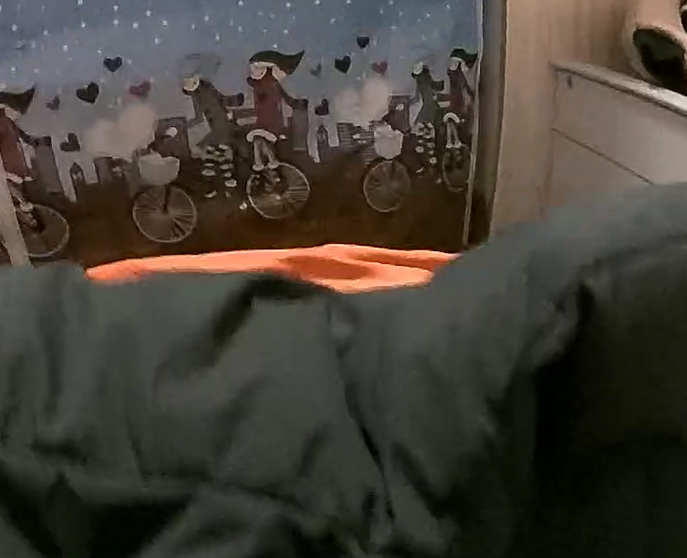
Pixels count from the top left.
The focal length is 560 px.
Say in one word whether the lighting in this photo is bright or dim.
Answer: Dim
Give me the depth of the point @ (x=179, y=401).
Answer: 11.4cm
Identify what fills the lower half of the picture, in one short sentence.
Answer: It is a large piece of dark, puffy fabric.
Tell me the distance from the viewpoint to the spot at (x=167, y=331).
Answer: 12.4cm
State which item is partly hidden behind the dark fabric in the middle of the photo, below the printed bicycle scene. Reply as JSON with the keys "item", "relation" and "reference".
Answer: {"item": "orange cloth", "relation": "behind", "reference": "dark fabric"}
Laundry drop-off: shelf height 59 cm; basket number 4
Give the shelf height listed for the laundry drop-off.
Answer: 59 cm
